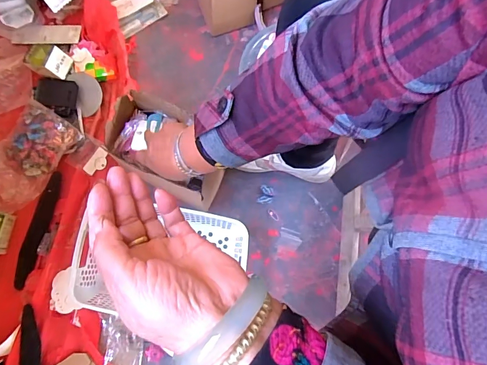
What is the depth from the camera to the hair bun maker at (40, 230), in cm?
70.4
